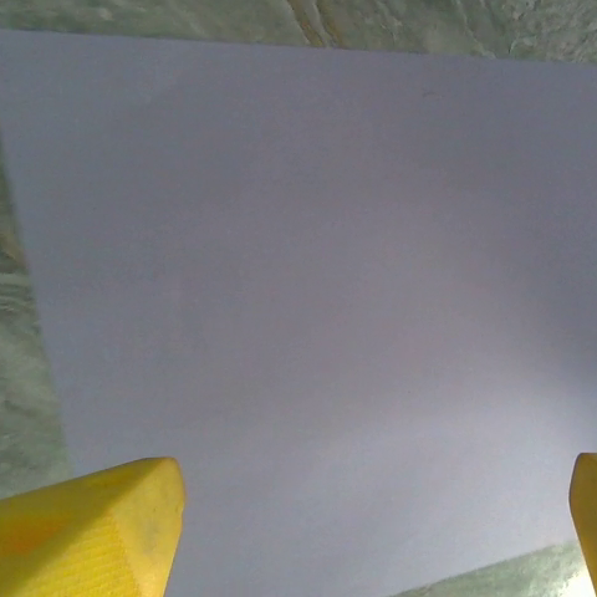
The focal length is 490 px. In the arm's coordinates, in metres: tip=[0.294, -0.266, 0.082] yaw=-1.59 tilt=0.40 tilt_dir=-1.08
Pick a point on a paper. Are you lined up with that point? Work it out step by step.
Paper: at (330, 273)
Where the gripper would land: (301, 361)
Offset right in the image ≈ 0.009 m
Offset up in the image ≈ 0.027 m
Image right, in the arm's axes = (cos(yaw), sin(yaw)) = (cos(-1.59), sin(-1.59)) = (-0.019, -1.000)
Image up, in the arm's axes = (-sin(yaw), cos(yaw)) = (1.000, -0.019)
Move = offset right · image right + offset up · image up = 0.009 · (-0.019, -1.000) + 0.027 · (1.000, -0.019) = (0.027, -0.010) m
New position = tip + move = (0.294, -0.266) + (0.027, -0.010) = (0.321, -0.276) m
Distance to move = √(0.027² + (-0.010)²) = 0.029 m
Lined up (within 0.02 m)? 0.029 ≥ 0.02, so no
